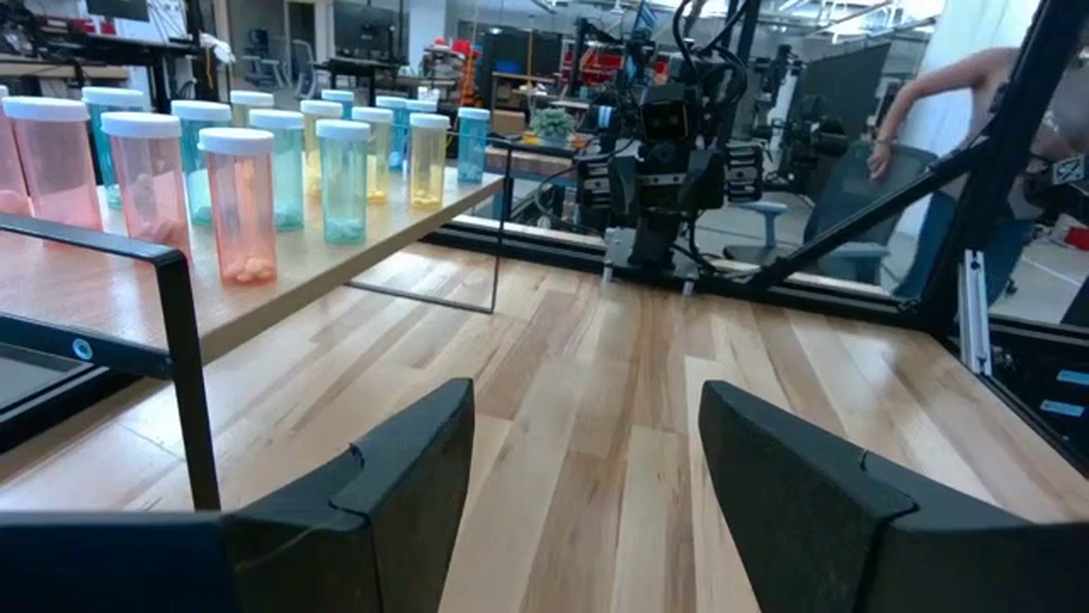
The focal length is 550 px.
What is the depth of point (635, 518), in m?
0.333
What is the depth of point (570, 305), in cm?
63.1
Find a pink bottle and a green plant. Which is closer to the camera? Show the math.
Pink bottle: at (235, 147), depth ≈ 20.5 cm
Green plant: at (553, 125), depth ≈ 191.3 cm
Compare the depths: 20.5 < 191.3
Closer to the camera: pink bottle
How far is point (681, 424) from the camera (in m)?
0.432
